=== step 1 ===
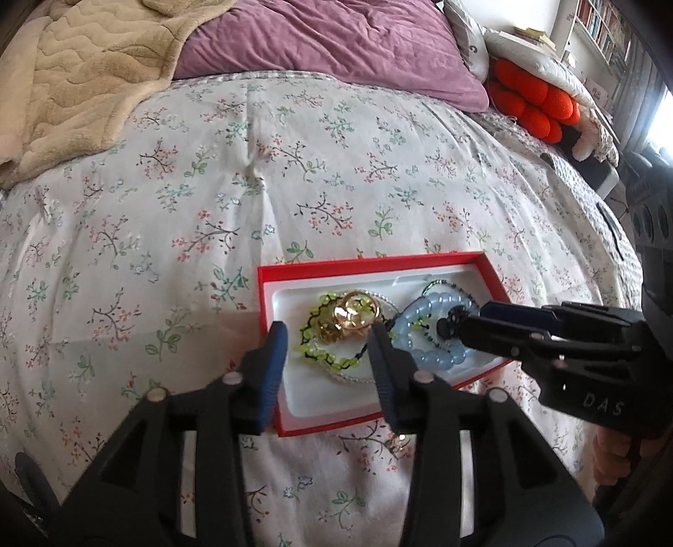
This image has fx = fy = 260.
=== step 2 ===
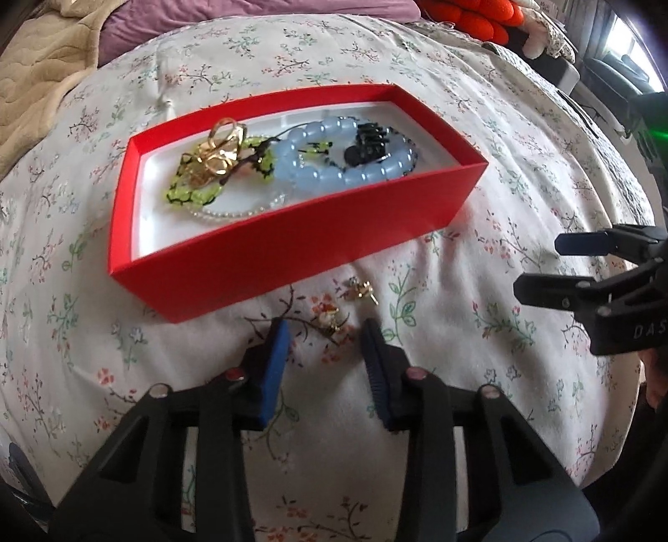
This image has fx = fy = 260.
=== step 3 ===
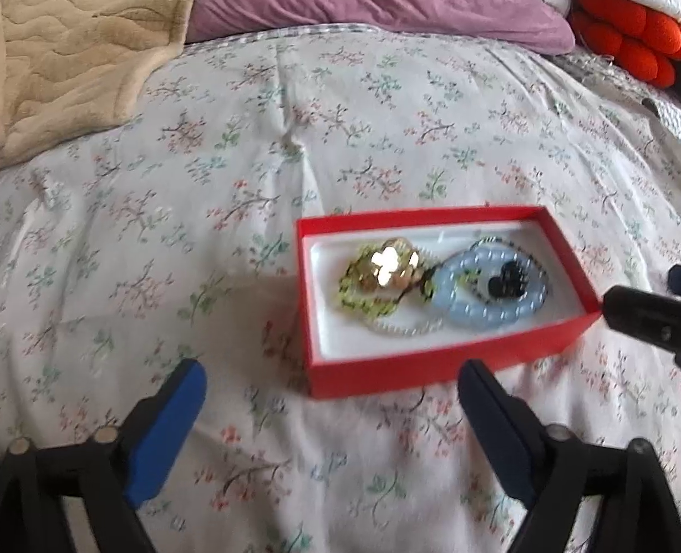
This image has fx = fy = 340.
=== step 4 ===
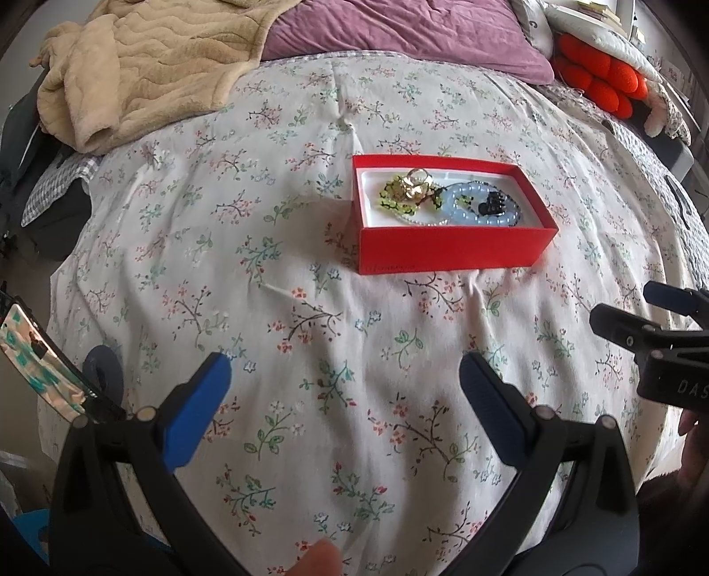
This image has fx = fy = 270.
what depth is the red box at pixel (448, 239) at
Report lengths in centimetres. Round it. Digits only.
19
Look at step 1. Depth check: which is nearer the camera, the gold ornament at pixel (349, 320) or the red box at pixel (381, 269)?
gold ornament
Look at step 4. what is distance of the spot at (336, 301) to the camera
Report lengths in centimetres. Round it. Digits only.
22
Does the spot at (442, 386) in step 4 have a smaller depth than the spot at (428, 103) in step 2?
yes
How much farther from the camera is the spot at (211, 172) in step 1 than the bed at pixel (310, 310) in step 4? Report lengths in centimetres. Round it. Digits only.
5
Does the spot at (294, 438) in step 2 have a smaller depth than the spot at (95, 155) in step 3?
yes
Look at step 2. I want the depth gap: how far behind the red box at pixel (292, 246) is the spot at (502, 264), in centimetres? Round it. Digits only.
4
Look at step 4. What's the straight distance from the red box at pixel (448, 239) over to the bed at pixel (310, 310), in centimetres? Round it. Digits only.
12
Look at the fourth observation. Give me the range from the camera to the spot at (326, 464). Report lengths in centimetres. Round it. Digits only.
15
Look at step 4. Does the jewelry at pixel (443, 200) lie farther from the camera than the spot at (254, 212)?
no
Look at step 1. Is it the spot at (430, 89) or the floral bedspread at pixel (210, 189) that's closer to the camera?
floral bedspread at pixel (210, 189)
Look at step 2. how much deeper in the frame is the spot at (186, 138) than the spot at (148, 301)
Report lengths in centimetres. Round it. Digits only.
3
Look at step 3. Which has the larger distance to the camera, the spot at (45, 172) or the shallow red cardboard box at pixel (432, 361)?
spot at (45, 172)
